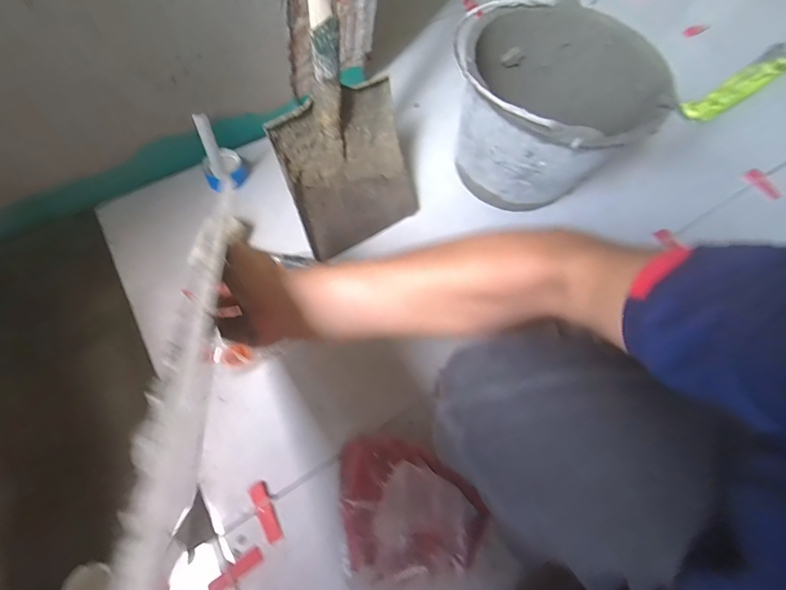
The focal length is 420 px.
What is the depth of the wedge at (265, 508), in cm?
57.4
